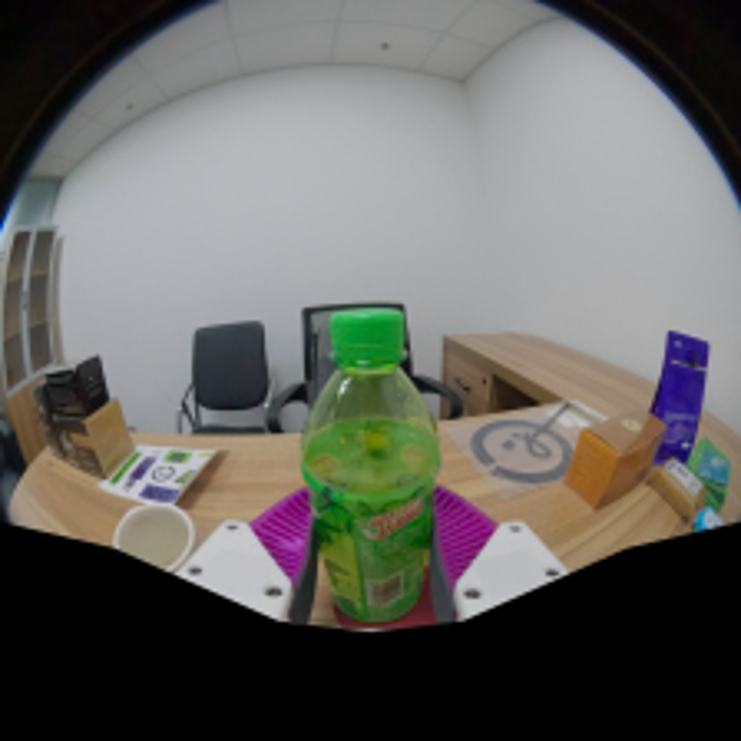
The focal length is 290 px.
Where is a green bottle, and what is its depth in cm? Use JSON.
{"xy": [375, 491], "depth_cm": 9.0}
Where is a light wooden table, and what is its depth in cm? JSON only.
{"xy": [249, 484], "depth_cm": 30.2}
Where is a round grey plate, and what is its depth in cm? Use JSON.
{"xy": [521, 441], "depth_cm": 37.0}
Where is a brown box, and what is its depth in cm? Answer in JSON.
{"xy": [610, 458], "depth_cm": 20.0}
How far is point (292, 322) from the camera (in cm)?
141.8
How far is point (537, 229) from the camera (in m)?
1.07
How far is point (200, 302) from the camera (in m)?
1.31
